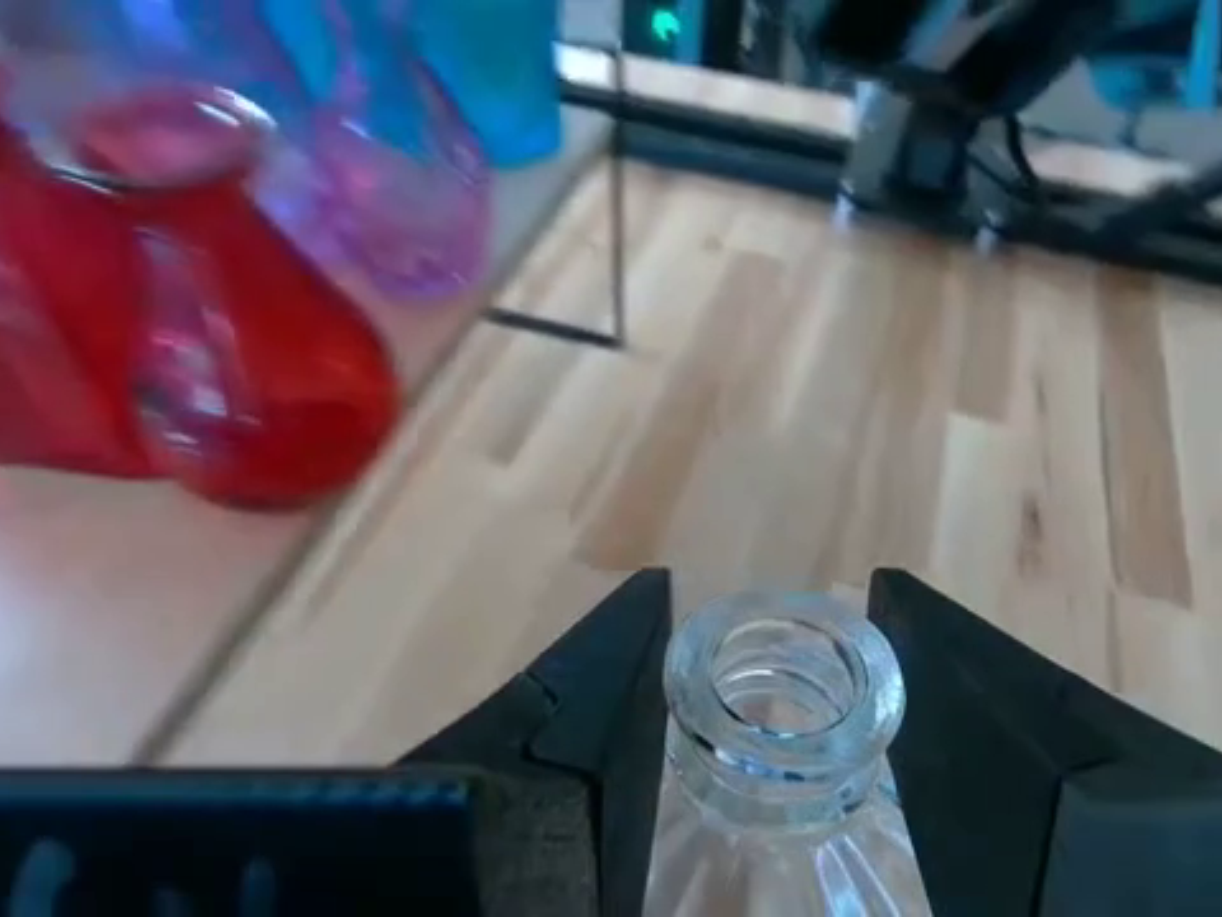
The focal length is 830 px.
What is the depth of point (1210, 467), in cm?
47.7
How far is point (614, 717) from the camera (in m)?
0.066
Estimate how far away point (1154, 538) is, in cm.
43.8
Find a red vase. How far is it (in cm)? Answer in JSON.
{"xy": [271, 380], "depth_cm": 20.8}
